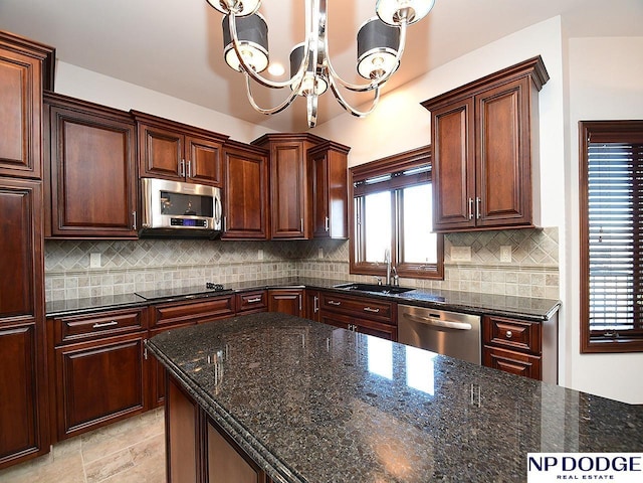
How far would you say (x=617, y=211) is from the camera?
2324 mm

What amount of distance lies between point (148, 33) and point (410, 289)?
3.04m

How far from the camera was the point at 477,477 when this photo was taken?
505mm

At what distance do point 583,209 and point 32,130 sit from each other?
12.8ft

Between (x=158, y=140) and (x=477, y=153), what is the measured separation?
269 centimetres

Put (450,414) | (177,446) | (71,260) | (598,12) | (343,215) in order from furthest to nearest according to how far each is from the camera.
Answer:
(343,215) → (71,260) → (598,12) → (177,446) → (450,414)

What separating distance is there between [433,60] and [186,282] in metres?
3.26

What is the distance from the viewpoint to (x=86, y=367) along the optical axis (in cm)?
212

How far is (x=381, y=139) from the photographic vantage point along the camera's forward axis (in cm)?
328

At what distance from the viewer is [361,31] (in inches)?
57.9

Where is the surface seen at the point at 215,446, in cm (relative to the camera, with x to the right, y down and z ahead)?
(-34, 66, 96)

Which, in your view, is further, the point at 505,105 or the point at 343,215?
the point at 343,215

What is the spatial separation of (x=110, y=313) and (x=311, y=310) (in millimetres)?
1806

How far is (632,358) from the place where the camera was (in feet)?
7.47

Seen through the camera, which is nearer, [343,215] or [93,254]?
[93,254]

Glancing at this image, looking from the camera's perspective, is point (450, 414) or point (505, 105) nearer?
point (450, 414)

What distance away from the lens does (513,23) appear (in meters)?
2.22

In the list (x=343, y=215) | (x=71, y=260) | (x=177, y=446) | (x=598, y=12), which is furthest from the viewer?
(x=343, y=215)

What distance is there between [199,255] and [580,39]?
393 centimetres

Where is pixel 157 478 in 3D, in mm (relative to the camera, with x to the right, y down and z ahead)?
(-985, 1419, 1788)

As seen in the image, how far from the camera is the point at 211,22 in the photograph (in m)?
2.16

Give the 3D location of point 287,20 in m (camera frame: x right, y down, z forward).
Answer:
(-0.24, -1.60, 2.16)

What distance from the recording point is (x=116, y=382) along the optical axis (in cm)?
224
